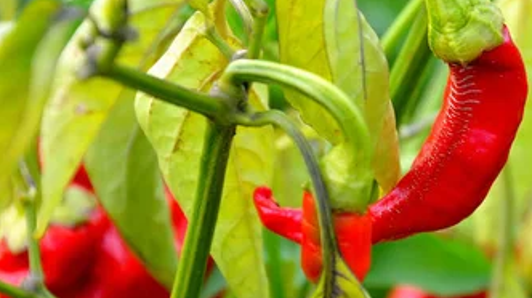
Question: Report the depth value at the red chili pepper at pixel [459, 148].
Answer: 18.3 inches

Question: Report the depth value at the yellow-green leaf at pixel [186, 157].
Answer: 20.1 inches

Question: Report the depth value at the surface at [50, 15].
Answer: 16.1 inches

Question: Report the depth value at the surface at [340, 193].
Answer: 18.0 inches

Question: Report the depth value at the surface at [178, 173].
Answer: 20.1 inches

